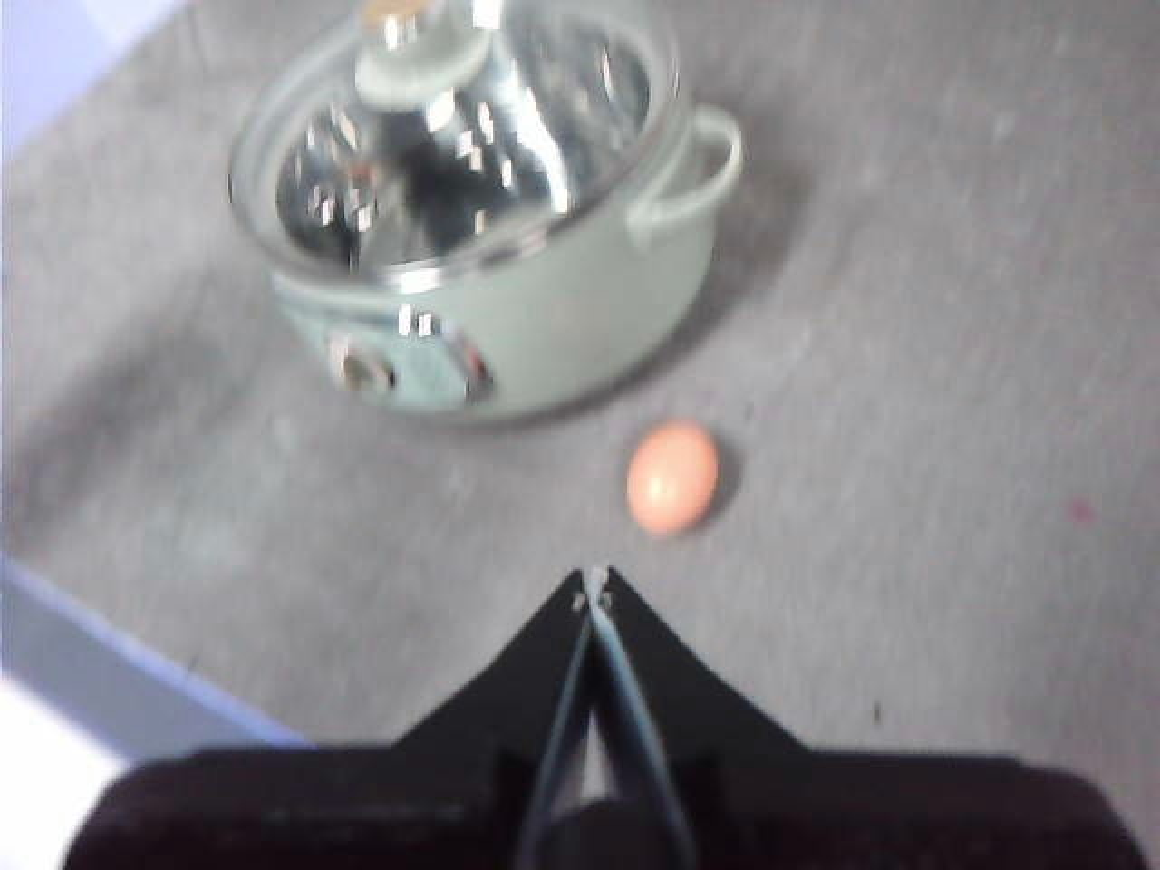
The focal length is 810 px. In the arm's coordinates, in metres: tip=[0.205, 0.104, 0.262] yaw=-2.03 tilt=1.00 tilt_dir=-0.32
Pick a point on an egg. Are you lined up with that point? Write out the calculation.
Egg: pixel (675, 466)
Spot straight below the gripper: (711, 849)
Offset right in the image ≈ -0.002 m
Offset up in the image ≈ 0.158 m
Image right, in the arm's axes = (cos(yaw), sin(yaw)) = (cos(-2.03), sin(-2.03)) = (-0.443, -0.896)
Image up, in the arm's axes = (-sin(yaw), cos(yaw)) = (0.896, -0.443)
Move = offset right · image right + offset up · image up = -0.002 · (-0.443, -0.896) + 0.158 · (0.896, -0.443) = (0.142, -0.068) m
Target = tip + move = (0.205, 0.104) + (0.142, -0.068) = (0.347, 0.036) m
Distance to move = √(0.142² + (-0.068)²) = 0.157 m
Lined up (within 0.02 m)? 0.157 ≥ 0.02, so no
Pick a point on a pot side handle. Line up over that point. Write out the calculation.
Pot side handle: pixel (655, 216)
Spot straight below the gripper: (711, 849)
Offset right in the image ≈ 0.001 m
Offset up in the image ≈ 0.236 m
Image right, in the arm's axes = (cos(yaw), sin(yaw)) = (cos(-2.03), sin(-2.03)) = (-0.443, -0.896)
Image up, in the arm's axes = (-sin(yaw), cos(yaw)) = (0.896, -0.443)
Move = offset right · image right + offset up · image up = 0.001 · (-0.443, -0.896) + 0.236 · (0.896, -0.443) = (0.211, -0.105) m
Target = tip + move = (0.205, 0.104) + (0.211, -0.105) = (0.416, -0.001) m
Distance to move = √(0.211² + (-0.105)²) = 0.236 m
Lined up before the move (within 0.02 m)? 0.236 ≥ 0.02, so no
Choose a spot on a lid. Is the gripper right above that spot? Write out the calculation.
Lid: pixel (359, 135)
Spot straight below the gripper: (711, 849)
Offset right in the image ≈ -0.175 m
Offset up in the image ≈ 0.372 m
Image right, in the arm's axes = (cos(yaw), sin(yaw)) = (cos(-2.03), sin(-2.03)) = (-0.443, -0.896)
Image up, in the arm's axes = (-sin(yaw), cos(yaw)) = (0.896, -0.443)
Move = offset right · image right + offset up · image up = -0.175 · (-0.443, -0.896) + 0.372 · (0.896, -0.443) = (0.411, -0.008) m
Target = tip + move = (0.205, 0.104) + (0.411, -0.008) = (0.616, 0.096) m
Distance to move = √(0.411² + (-0.008)²) = 0.411 m
Lined up (within 0.02 m)? 0.411 ≥ 0.02, so no
